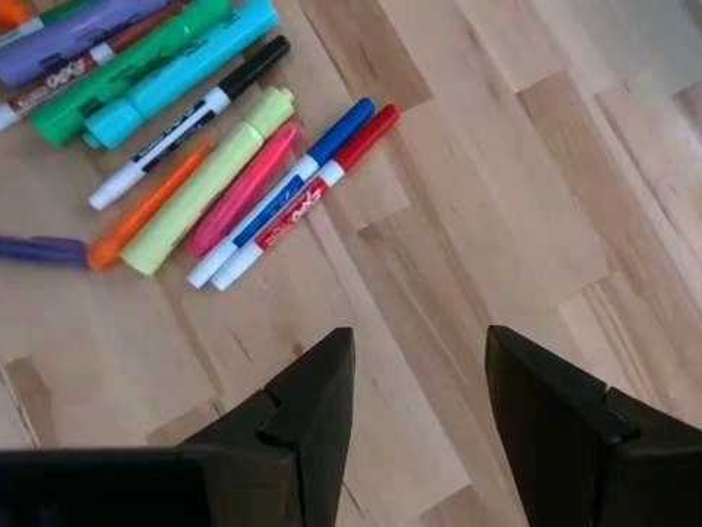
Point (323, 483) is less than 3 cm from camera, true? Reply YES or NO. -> NO
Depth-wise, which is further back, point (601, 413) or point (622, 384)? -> point (622, 384)
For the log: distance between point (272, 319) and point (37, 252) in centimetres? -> 12.3 cm
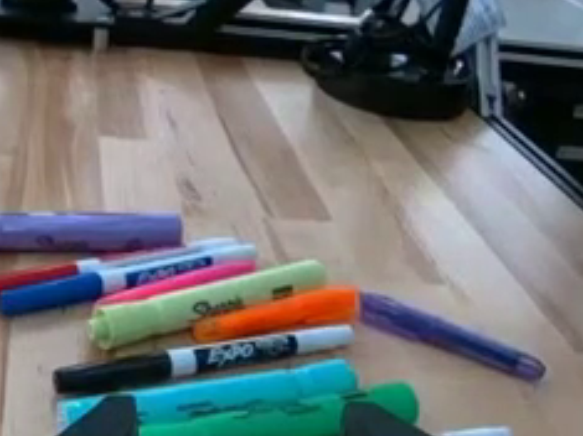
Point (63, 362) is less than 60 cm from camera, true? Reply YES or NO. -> YES
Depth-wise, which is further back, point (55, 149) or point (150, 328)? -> point (55, 149)
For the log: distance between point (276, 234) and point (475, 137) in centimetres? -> 26.7 cm
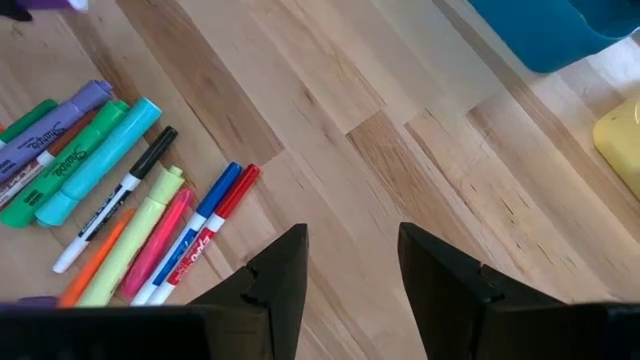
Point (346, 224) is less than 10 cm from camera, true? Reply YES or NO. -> NO
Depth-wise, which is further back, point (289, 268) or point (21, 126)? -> point (21, 126)
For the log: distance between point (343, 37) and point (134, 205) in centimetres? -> 22.3 cm
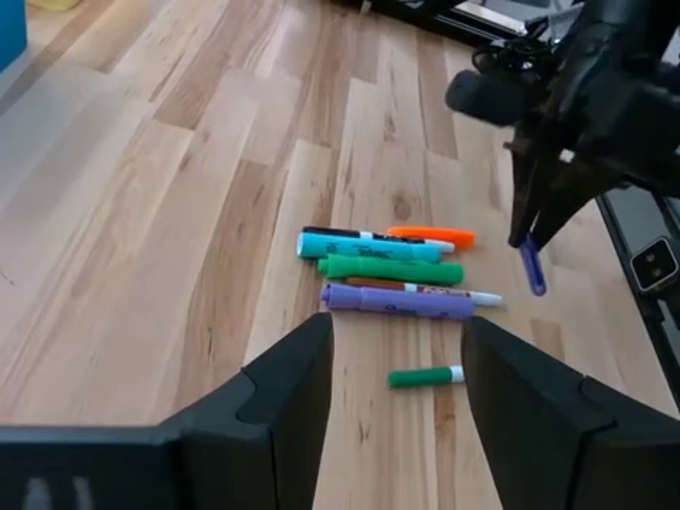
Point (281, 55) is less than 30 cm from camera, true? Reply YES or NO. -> NO
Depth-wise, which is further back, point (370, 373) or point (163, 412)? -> point (370, 373)
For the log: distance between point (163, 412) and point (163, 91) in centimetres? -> 30.6 cm
